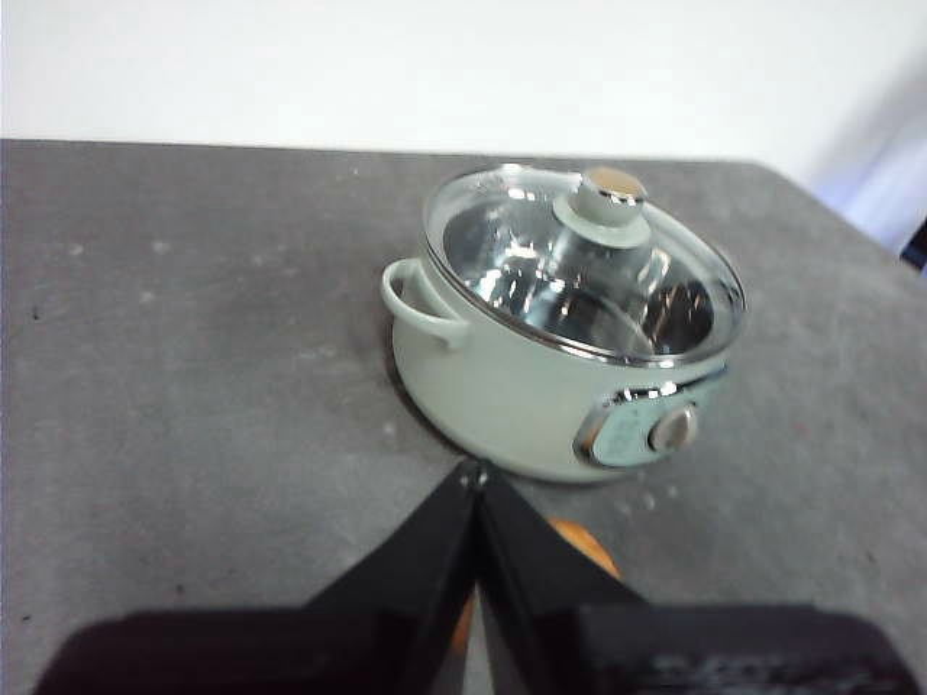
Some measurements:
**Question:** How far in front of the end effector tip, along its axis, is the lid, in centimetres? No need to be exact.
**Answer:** 34cm

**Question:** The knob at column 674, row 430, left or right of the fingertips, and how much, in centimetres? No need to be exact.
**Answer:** Right 13cm

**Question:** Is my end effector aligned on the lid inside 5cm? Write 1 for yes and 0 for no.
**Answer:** 0

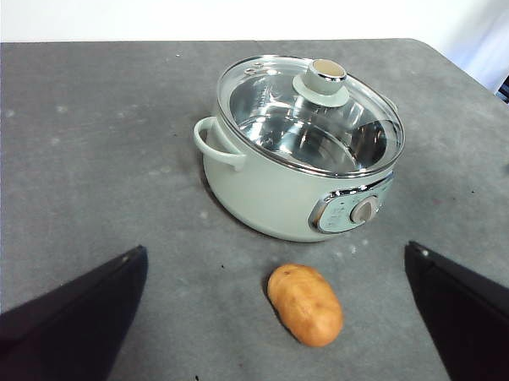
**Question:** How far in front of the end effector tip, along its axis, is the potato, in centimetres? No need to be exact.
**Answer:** 20cm

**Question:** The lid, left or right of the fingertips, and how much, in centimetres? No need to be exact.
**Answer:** Right 3cm

